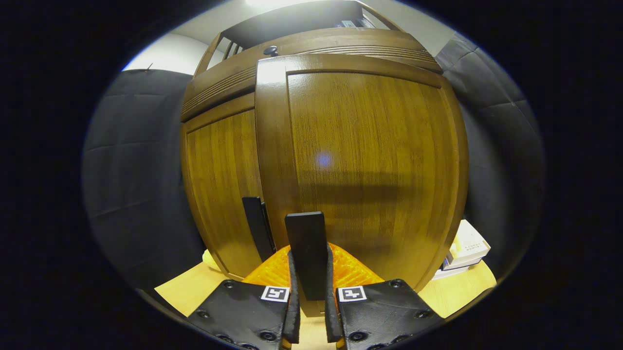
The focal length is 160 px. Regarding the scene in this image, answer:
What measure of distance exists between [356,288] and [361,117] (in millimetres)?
169

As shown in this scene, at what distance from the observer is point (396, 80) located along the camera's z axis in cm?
13.0

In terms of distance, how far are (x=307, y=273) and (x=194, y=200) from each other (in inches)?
13.04

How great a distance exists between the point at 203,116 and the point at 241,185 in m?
0.194

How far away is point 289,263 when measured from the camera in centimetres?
10.5

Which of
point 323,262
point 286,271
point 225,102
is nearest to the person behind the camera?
point 286,271

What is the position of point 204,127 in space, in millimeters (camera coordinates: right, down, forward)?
(-222, -119, 249)

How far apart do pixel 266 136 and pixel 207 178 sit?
21.0 centimetres

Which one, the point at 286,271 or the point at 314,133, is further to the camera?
the point at 314,133

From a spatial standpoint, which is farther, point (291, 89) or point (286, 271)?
point (291, 89)

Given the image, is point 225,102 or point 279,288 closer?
point 279,288

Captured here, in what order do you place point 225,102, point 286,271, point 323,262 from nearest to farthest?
point 286,271 → point 323,262 → point 225,102

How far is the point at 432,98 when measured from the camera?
12.7 centimetres

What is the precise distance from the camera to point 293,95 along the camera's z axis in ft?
0.489

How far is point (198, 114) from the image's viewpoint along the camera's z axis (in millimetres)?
249

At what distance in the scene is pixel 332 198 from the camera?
16.8 centimetres

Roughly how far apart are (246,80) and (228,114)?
78 mm

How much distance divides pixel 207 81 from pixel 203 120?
0.122m

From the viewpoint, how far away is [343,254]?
0.372ft

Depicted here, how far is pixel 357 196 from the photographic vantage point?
167 millimetres

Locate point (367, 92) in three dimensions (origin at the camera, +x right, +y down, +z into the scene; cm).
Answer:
(6.1, -10.9, 14.2)

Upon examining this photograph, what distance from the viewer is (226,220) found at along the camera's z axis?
27.8cm

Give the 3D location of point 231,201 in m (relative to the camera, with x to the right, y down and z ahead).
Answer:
(-0.150, 0.049, 0.262)
